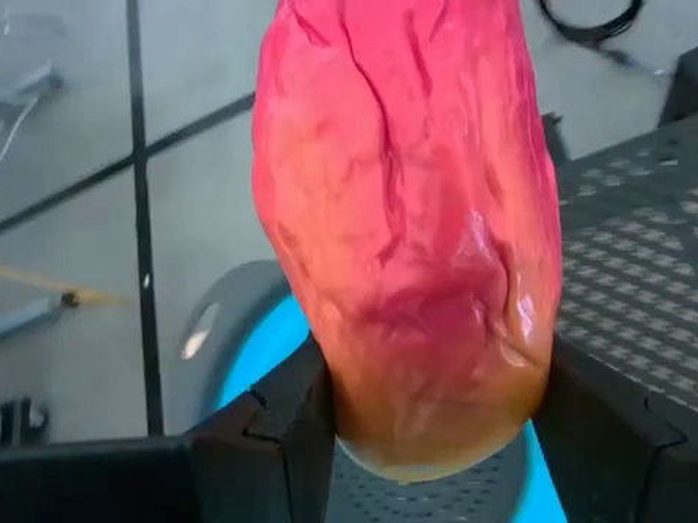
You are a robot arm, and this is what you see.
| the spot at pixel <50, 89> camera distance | 231.0 cm |
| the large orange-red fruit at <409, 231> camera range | 7.8 cm |
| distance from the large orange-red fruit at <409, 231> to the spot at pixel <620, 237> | 22.8 cm |
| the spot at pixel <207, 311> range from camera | 26.1 cm |
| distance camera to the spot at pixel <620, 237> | 25.4 cm |
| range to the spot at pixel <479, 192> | 7.6 cm |
